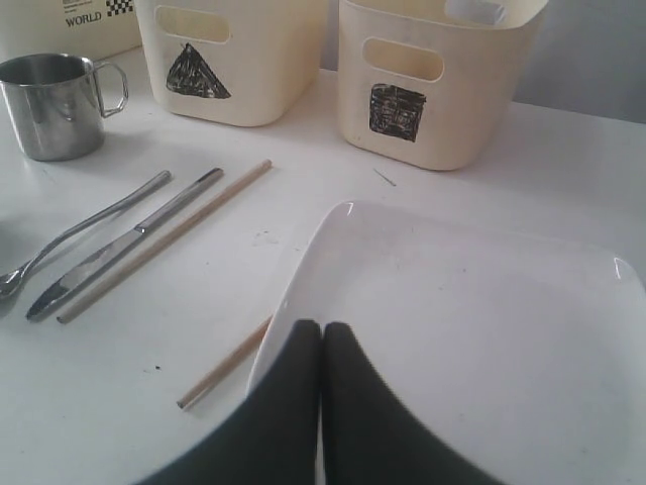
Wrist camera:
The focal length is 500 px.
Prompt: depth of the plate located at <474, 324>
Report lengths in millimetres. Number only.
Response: 348

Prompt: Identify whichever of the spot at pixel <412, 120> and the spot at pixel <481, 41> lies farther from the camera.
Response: spot at pixel <412, 120>

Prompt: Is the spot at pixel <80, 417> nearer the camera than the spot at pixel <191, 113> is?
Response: yes

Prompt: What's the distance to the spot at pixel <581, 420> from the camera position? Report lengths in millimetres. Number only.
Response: 292

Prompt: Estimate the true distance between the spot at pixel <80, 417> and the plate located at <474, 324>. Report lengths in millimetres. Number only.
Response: 254

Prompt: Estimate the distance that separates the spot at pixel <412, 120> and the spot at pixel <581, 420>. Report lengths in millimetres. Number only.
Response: 303

